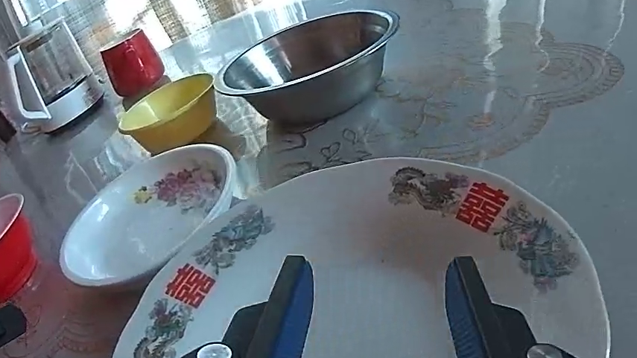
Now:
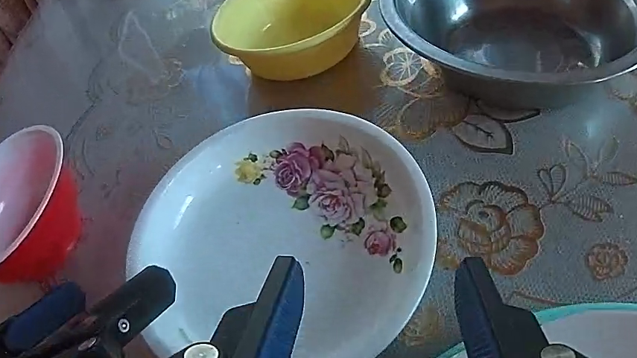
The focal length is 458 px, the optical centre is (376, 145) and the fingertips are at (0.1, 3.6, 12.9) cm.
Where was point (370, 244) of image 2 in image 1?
[207, 209]
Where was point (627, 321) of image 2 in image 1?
[332, 173]
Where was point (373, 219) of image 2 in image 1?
[211, 198]
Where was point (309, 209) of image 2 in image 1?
[176, 204]
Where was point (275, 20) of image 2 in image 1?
[159, 115]
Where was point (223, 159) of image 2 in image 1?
[125, 192]
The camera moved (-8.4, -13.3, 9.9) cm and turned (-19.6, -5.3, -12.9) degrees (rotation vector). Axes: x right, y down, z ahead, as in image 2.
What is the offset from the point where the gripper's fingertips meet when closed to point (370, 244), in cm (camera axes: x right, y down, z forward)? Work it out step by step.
Same point in image 1: (207, 209)
Lens distortion: small
With the camera's turn undone = (207, 209) rotated by (19.6, 5.3, 12.9) degrees = (258, 17)
Disparity in y = 17 - 244 = -227 px
Pixels from centre = 17 - 145 = -128 px
Depth = (focal length * move down - pixels from centre * move ahead) / disparity = (458 * (-13.3) - (-128) * 9.9) / (-227) = (-6091.4 - (-1267.2)) / (-227) = -4824.2 / (-227) = 21.3 cm
Right of the camera = (x - centre x) * depth / focal length = (370 - 376) * 21.3 / 458 = -0.3 cm
Down from the camera = (y - centre y) * depth / focal length = (244 - 145) * 21.3 / 458 = 4.6 cm
Offset = (right, down, depth) - fingertips = (-0.3, 4.6, 21.3) - (0.1, 3.6, 12.9) = (-0.4, 1.0, 8.4) cm
Is that point where the fingertips would close? no
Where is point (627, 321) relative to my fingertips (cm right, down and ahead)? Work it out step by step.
Same point in image 1: (332, 173)
Lens distortion: too large to triangulate
Depth by eye: about 13.6 cm
Right of the camera: about 8.9 cm
Down from the camera: about 6.2 cm
Offset = (right, down, depth) - fingertips = (8.9, 6.2, 13.6) - (0.1, 3.6, 12.9) = (8.8, 2.6, 0.7) cm
Is that point where the fingertips would close? no
